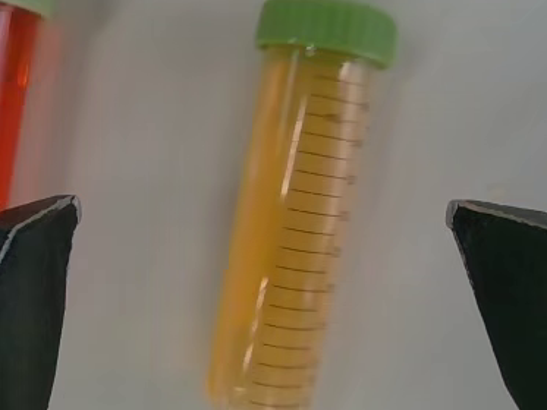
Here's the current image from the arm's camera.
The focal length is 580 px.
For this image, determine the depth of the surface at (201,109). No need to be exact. Its depth is about 16 centimetres.
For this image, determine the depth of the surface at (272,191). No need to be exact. Its depth is about 15 centimetres.
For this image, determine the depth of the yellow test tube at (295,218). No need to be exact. Its depth is about 15 centimetres.
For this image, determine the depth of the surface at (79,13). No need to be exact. Its depth is about 16 centimetres.
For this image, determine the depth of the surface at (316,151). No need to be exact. Its depth is about 15 centimetres.
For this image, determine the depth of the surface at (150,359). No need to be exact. Its depth is about 17 centimetres.
